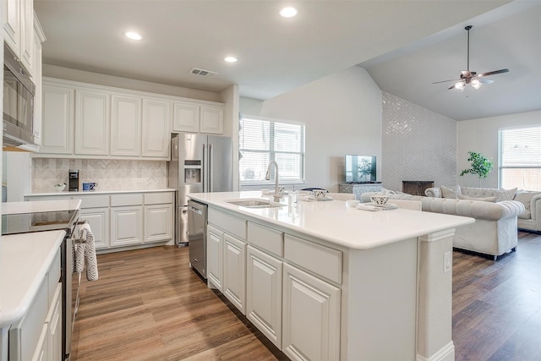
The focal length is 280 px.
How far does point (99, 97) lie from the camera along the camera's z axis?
4.01 m

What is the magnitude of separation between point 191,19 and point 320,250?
252cm

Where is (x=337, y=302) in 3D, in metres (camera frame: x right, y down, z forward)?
(0.32, 0.57, 1.32)

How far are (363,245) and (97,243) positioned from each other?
3.87 metres

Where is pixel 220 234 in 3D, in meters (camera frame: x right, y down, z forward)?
(-0.45, 0.49, 2.52)

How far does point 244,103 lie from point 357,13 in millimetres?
3381

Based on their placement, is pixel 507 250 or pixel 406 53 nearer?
pixel 507 250

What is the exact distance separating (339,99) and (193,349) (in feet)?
22.1

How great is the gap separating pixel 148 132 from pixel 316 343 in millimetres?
3972

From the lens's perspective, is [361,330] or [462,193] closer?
[361,330]

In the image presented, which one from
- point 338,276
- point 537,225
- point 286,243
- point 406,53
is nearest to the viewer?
point 338,276

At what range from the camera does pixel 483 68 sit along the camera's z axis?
615 centimetres

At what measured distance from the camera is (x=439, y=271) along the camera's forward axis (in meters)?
1.65

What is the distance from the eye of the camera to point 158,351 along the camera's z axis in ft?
6.18

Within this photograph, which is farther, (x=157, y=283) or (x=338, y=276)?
(x=157, y=283)

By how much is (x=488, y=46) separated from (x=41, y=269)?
754cm

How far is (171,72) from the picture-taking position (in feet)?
13.8

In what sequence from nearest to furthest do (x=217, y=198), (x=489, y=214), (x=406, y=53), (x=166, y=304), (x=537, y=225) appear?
1. (x=166, y=304)
2. (x=217, y=198)
3. (x=489, y=214)
4. (x=537, y=225)
5. (x=406, y=53)

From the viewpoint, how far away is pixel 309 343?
148 cm

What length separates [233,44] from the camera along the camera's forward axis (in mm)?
3236

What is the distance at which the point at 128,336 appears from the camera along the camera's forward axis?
206cm

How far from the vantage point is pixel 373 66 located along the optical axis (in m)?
7.55

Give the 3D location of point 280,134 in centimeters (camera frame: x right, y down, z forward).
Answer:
(22, -103, 632)
